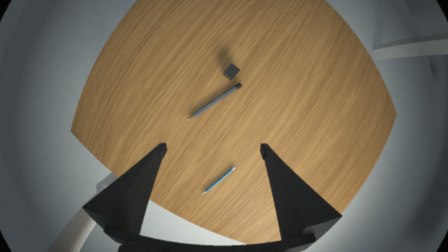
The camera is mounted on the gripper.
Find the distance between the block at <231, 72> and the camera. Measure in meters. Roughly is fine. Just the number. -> 0.29
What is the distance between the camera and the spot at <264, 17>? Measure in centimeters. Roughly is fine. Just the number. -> 30
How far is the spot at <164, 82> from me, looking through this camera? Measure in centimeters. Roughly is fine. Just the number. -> 32
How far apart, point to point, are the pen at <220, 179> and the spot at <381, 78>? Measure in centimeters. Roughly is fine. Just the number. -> 70
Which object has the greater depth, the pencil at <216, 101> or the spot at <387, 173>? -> spot at <387, 173>
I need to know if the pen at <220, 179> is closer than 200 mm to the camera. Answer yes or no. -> no
